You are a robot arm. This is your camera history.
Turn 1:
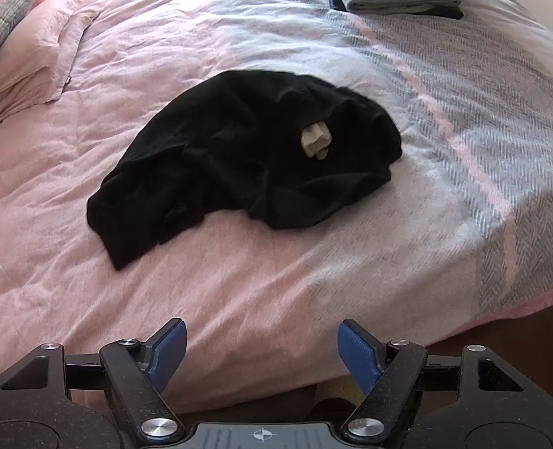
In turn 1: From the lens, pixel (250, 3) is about 753 millimeters away.
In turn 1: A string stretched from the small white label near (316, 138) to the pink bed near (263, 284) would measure 191 millimeters.
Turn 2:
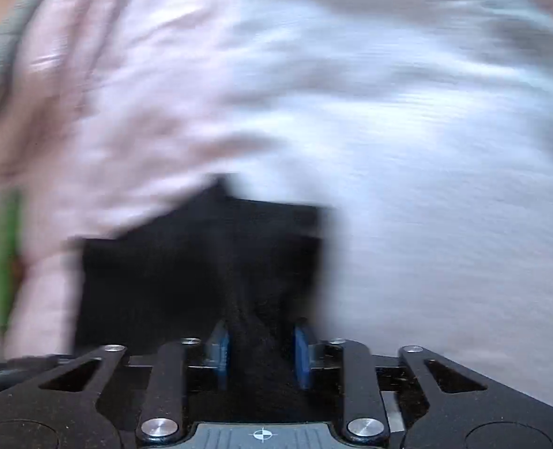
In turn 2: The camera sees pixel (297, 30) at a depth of 245 millimeters.
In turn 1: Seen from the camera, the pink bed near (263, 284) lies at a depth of 403 millimeters.
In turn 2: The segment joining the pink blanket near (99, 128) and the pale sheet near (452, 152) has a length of 492 millimeters.
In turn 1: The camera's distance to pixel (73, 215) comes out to 513 millimeters.
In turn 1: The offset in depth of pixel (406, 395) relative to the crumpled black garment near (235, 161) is -385 millimeters.
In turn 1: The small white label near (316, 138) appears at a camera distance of 431 millimeters.
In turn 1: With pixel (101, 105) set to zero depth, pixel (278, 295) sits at -259 millimeters.
